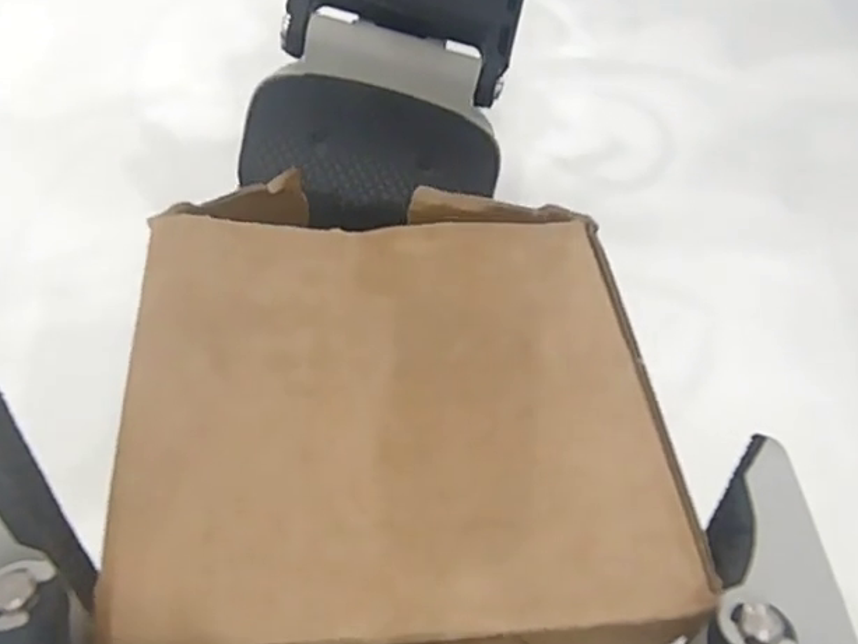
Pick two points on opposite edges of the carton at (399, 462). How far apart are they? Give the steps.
Actual span ≈ 8.0 cm
Opposite edges: (112, 484), (671, 443)
Span in the image = √((671 − 112)² + (484 − 443)²) = 561 px
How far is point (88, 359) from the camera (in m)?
0.199
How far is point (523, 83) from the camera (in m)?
0.303
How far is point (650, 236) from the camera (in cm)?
24.9
